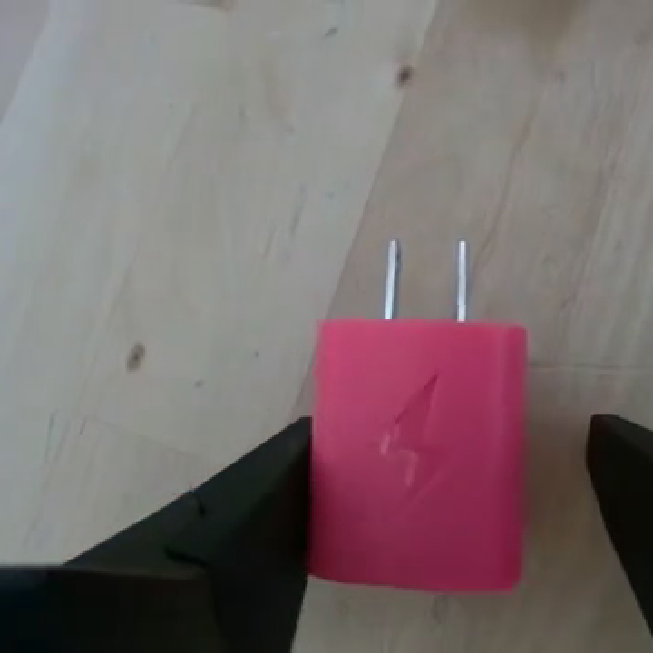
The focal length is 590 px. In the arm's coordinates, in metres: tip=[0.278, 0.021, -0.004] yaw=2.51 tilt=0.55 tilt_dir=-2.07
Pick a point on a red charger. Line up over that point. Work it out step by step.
Red charger: at (418, 445)
Spot straight below the gripper: (454, 435)
Gap right in the picture ≈ -0.006 m
Gap up in the picture ≈ -0.002 m
Picture right, in the arm's axes = (cos(yaw), sin(yaw)) = (cos(2.51), sin(2.51)) = (-0.807, 0.590)
Picture up, in the arm's axes = (-sin(yaw), cos(yaw)) = (-0.590, -0.807)
Move = gap right · picture right + gap up · picture up = -0.006 · (-0.807, 0.590) + (-0.002) · (-0.590, -0.807) = (0.006, -0.002) m
New position = tip + move = (0.278, 0.021) + (0.006, -0.002) = (0.284, 0.019) m
Distance to move = √(0.006² + (-0.002)²) = 0.006 m
Lined up before moving (within 0.02 m)? 0.006 < 0.02, so yes
